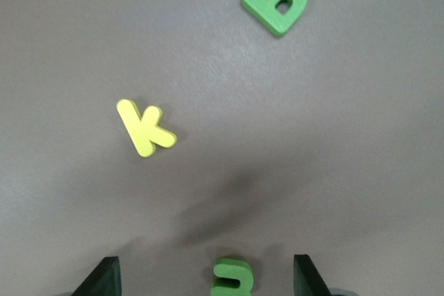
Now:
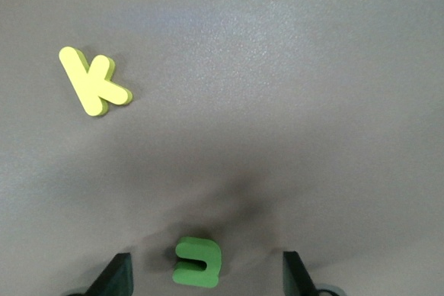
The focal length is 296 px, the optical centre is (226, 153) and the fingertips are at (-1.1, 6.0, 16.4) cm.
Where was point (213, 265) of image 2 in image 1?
[246, 283]
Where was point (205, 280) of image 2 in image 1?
out of view
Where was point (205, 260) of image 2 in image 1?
[239, 278]
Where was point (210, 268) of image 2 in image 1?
[243, 285]
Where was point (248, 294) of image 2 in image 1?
out of view
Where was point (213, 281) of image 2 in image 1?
out of view
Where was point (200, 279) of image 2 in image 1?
[235, 295]
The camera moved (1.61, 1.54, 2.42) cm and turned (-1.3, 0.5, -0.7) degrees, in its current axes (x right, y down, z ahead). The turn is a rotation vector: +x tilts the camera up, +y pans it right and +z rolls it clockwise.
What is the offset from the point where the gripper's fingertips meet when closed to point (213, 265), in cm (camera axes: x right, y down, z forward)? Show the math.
Match in image 1: (246, 283)
Lens distortion: small
With the camera's turn undone = (246, 283) rotated by (1.3, -0.5, 0.7) degrees = (242, 275)
Disparity in x = 242 − 213 = 29 px
Pixels from centre = 242 − 226 = 16 px
Depth = (focal length × move right − pixels from centre × move ahead) ÷ disparity = (296 × 1.61 − 16 × 2.42) ÷ 29 = (476.56 − 38.72) ÷ 29 = 437.84 ÷ 29 = 15.1 cm
Right of the camera = (x − centre x) × depth ÷ focal length = (213 − 226) × 15.1 ÷ 296 = -0.7 cm
Down from the camera = (y − centre y) × depth ÷ focal length = (265 − 153) × 15.1 ÷ 296 = 5.7 cm
Offset = (right, down, depth) − fingertips = (-0.7, 5.7, 15.1) − (-1.1, 6.0, 16.4) = (0.4, -0.3, -1.3) cm
Would the fingertips close on that exact spot? yes
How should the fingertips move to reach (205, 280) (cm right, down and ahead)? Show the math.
Match in image 1: out of view, so can't triangulate
Estimated depth ≈ 15.1 cm
Right of the camera = (x − centre x) × depth ÷ focal length = (205 − 226) × 15.1 ÷ 296 = -1.1 cm
Down from the camera = (y − centre y) × depth ÷ focal length = (280 − 153) × 15.1 ÷ 296 = 6.5 cm
Offset = (right, down, depth) − fingertips = (-1.1, 6.5, 15.1) − (-1.1, 6.0, 16.4) = (0.0, 0.5, -1.3) cm
Would the fingertips close on that exact spot? yes
